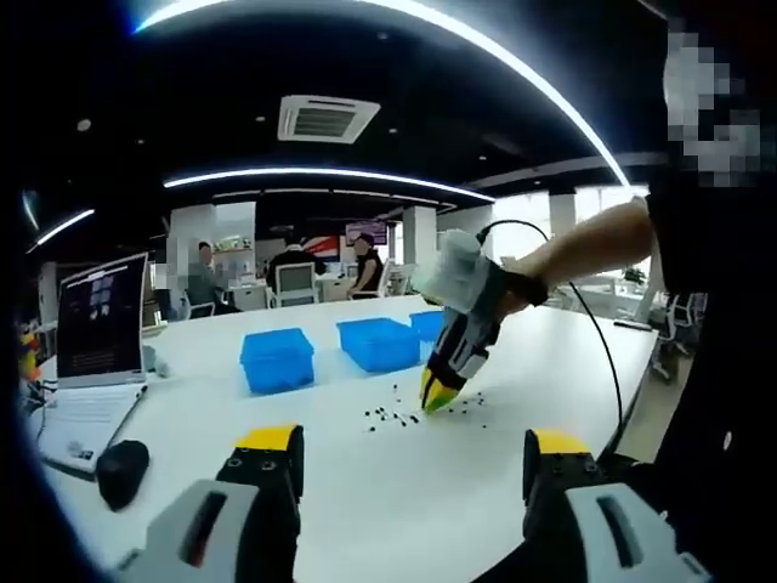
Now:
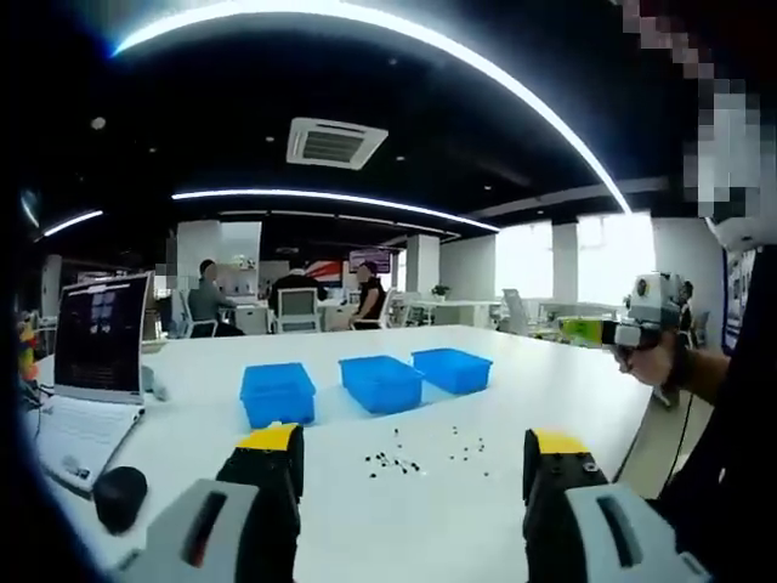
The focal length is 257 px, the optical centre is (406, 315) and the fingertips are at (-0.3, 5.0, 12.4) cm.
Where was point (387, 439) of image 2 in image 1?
[386, 394]
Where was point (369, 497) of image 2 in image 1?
[368, 453]
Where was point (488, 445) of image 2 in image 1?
[487, 399]
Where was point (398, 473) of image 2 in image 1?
[398, 426]
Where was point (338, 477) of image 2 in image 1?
[337, 434]
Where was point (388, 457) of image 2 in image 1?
[388, 411]
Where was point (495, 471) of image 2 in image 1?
[494, 424]
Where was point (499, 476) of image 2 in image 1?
[497, 429]
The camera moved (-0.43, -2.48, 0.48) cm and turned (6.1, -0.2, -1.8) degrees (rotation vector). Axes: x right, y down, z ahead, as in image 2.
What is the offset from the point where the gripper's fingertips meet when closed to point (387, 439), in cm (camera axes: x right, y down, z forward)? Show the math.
Same point in image 1: (386, 394)
Lens distortion: too large to triangulate
Estimated depth ≈ 32.6 cm
Right of the camera ≈ -2.6 cm
Down from the camera ≈ 17.1 cm
From the fingertips = (right, down, depth) − fingertips = (-2.6, 17.1, 32.6) − (-0.3, 5.0, 12.4) = (-2.3, 12.1, 20.2) cm
Between the fingers? no
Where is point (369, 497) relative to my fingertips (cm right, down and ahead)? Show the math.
Same point in image 1: (368, 453)
Lens distortion: too large to triangulate
Estimated depth ≈ 20.9 cm
Right of the camera ≈ -3.7 cm
Down from the camera ≈ 18.2 cm
From the fingertips = (right, down, depth) − fingertips = (-3.7, 18.2, 20.9) − (-0.3, 5.0, 12.4) = (-3.4, 13.2, 8.5) cm
Between the fingers? no
